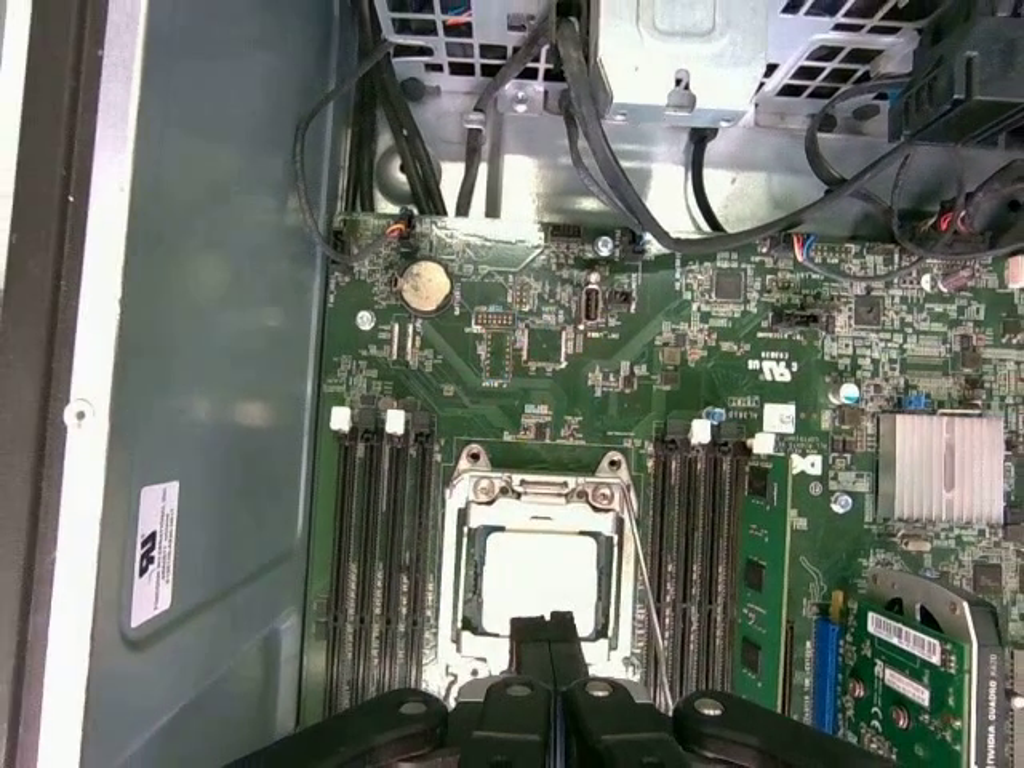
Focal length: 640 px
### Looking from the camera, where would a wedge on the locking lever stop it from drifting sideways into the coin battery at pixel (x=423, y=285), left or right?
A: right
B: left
B

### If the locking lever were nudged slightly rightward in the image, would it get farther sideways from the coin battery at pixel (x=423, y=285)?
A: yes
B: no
A

